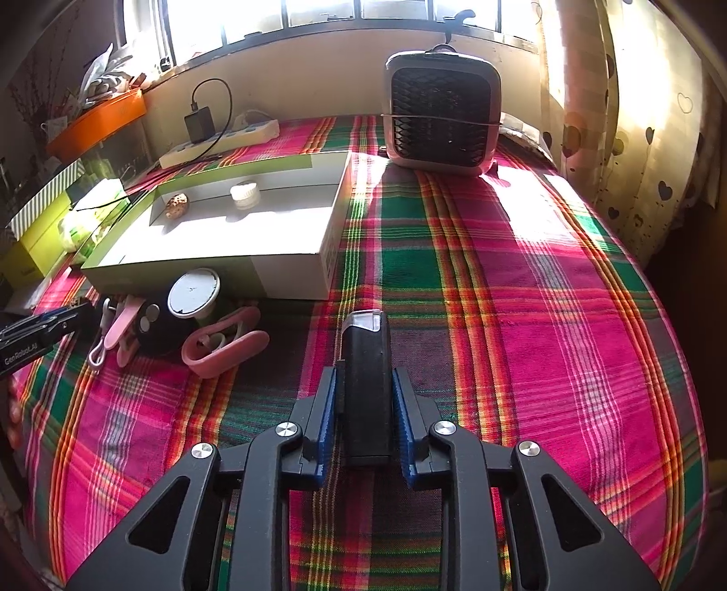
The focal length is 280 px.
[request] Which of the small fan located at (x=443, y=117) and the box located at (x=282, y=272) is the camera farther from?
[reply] the small fan
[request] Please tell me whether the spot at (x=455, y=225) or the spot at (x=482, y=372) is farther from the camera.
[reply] the spot at (x=455, y=225)
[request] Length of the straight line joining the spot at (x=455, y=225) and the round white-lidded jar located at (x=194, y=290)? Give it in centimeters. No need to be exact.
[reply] approximately 19 cm
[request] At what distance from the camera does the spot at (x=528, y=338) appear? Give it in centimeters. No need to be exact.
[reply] approximately 14 cm
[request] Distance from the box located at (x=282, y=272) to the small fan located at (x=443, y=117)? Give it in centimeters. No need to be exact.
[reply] approximately 21 cm
